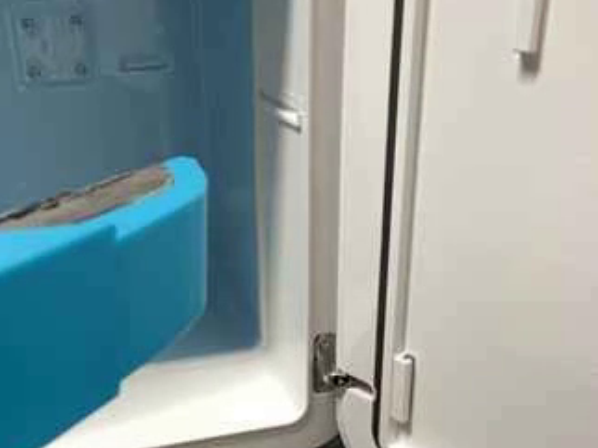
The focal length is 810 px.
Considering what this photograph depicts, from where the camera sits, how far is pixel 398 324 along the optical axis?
1.226ft

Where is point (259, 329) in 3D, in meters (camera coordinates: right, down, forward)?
(-0.025, 0.066, 0.498)

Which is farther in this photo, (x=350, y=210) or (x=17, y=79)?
(x=17, y=79)

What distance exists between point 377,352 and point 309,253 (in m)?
0.058

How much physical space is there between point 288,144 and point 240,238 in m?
0.119

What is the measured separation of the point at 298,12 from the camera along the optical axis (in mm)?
372

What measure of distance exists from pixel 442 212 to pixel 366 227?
0.132ft

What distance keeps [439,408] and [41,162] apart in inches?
12.17

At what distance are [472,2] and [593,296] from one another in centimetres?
11.6

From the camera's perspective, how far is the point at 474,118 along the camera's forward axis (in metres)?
0.325

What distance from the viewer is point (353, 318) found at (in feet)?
1.293

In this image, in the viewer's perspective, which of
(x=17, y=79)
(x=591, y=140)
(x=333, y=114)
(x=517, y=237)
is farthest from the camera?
(x=17, y=79)

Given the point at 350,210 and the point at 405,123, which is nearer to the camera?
the point at 405,123

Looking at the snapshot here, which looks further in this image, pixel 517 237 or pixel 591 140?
pixel 517 237

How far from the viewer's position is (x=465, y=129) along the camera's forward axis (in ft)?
1.081

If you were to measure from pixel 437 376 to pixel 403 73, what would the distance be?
0.438 feet

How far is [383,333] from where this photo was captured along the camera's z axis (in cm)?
38.0

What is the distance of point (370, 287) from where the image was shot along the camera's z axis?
38.0cm

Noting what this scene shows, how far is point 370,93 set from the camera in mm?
357

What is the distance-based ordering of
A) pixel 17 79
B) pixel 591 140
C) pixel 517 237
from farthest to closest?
pixel 17 79 > pixel 517 237 > pixel 591 140

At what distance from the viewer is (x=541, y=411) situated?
0.331 metres

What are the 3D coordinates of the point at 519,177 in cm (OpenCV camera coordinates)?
(8.2, -1.7, 31.6)

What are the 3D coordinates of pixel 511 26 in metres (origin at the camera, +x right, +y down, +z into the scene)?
(0.075, -0.070, 0.306)
